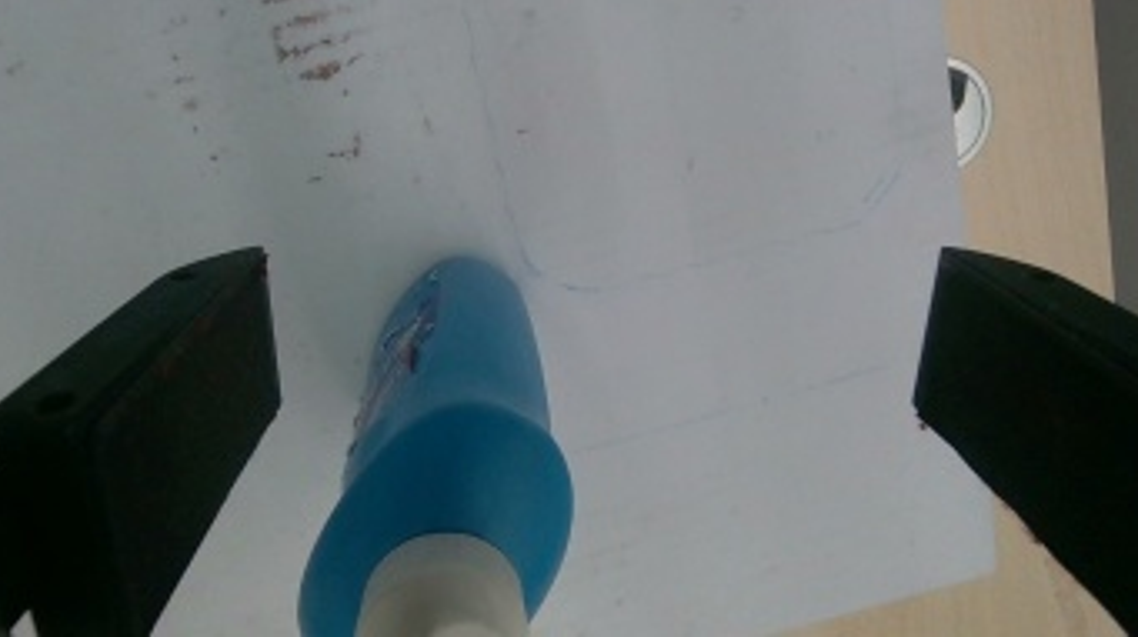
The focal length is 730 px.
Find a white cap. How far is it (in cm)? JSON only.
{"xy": [442, 588], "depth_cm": 13.1}
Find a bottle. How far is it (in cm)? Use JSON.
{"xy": [442, 545], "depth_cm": 14.1}
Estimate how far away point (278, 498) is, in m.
0.325
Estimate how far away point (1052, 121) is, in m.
0.353
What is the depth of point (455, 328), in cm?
21.8
